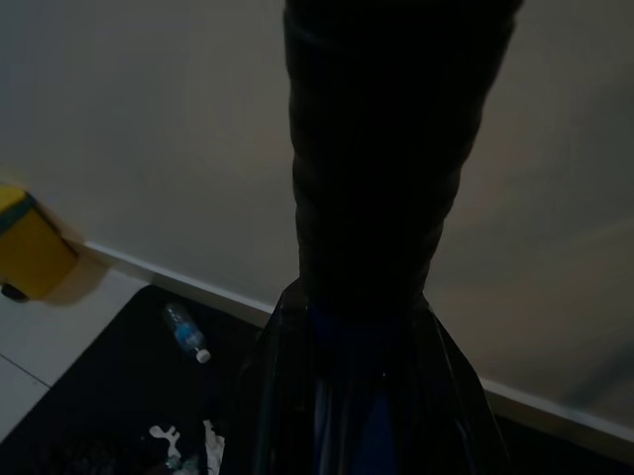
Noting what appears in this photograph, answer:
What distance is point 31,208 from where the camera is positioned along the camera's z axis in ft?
3.672

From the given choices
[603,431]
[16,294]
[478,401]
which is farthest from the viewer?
[16,294]

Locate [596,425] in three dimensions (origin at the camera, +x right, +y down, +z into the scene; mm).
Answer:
(449, 306, 646)

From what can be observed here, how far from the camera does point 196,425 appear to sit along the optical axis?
84.6 cm

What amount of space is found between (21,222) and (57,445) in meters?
0.635

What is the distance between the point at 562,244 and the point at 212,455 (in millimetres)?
706

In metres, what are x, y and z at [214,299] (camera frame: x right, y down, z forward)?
(-0.260, 0.159, 1.005)

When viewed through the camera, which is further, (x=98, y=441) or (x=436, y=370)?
(x=98, y=441)

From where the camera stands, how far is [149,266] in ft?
3.541

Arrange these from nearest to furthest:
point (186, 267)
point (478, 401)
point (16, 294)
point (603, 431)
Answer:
point (478, 401)
point (603, 431)
point (186, 267)
point (16, 294)

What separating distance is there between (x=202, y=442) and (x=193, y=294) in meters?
0.368

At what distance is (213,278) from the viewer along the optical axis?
3.091 feet

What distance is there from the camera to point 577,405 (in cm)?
64.9

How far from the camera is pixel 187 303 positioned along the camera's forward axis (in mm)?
1074

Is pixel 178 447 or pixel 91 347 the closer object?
pixel 178 447

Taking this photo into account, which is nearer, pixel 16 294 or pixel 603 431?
pixel 603 431

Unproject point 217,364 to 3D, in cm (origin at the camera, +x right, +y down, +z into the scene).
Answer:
(-23.5, 30.0, 93.2)

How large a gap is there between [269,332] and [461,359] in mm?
36

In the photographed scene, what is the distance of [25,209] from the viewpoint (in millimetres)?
1099

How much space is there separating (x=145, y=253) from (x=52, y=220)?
1.270ft

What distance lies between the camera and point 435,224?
0.217ft

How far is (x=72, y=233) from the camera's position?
118.8 centimetres

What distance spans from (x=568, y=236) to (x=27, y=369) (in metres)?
1.245
